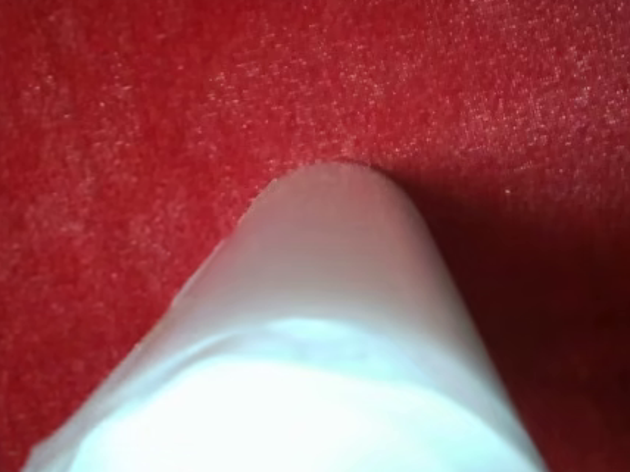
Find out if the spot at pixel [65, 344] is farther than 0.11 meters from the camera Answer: Yes
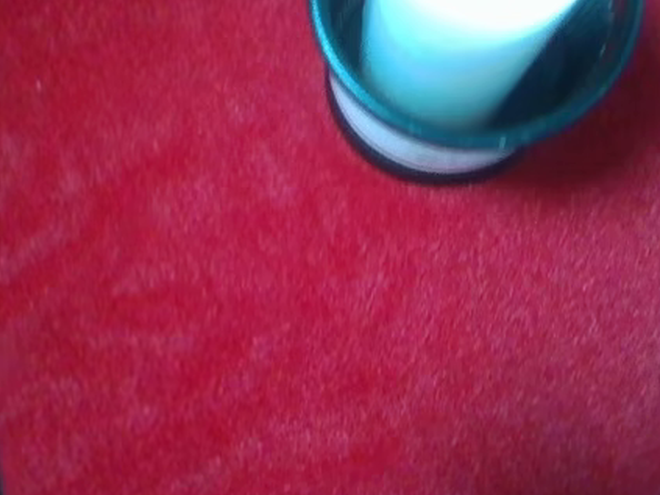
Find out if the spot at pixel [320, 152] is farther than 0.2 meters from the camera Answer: Yes
